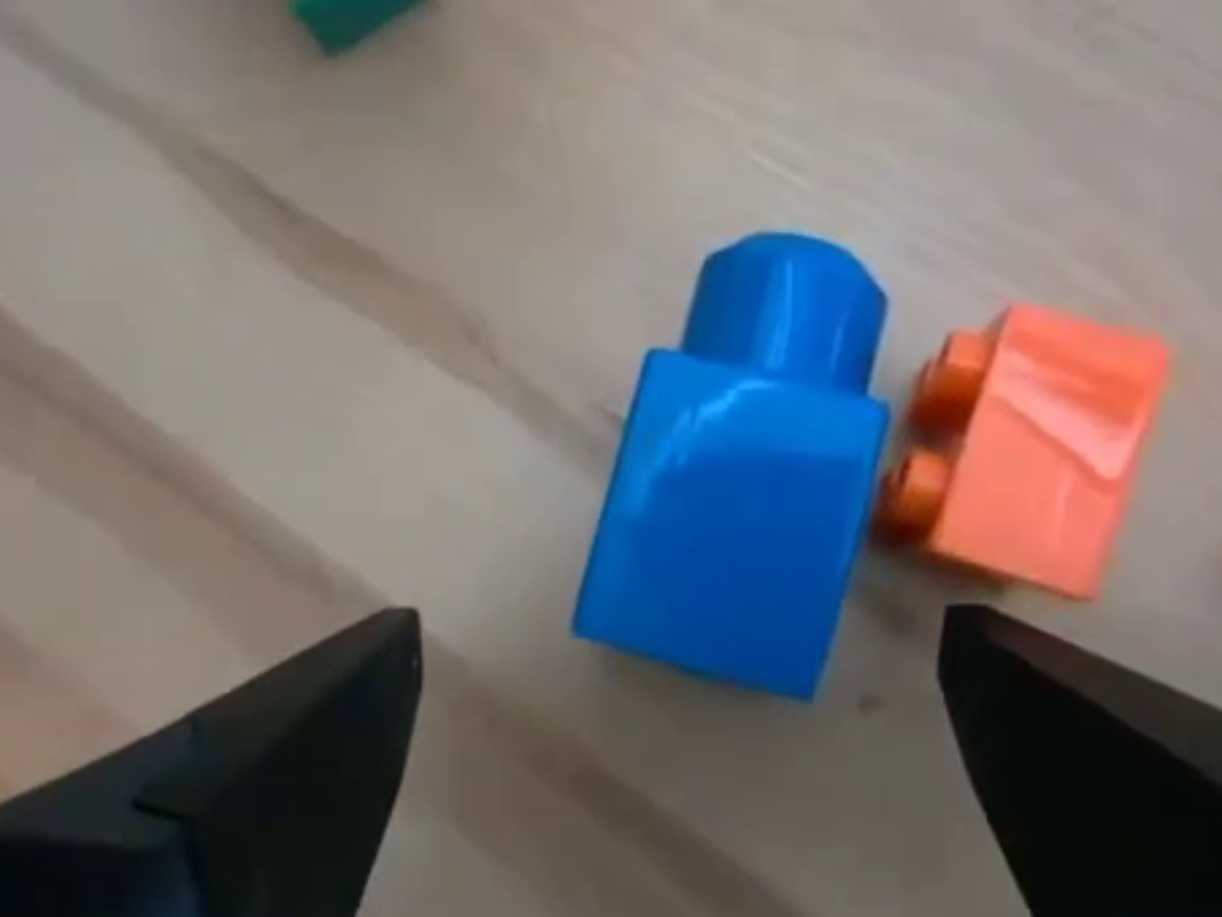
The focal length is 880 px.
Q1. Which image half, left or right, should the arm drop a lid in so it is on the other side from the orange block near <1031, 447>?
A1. left

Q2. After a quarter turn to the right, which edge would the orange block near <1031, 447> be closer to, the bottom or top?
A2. bottom

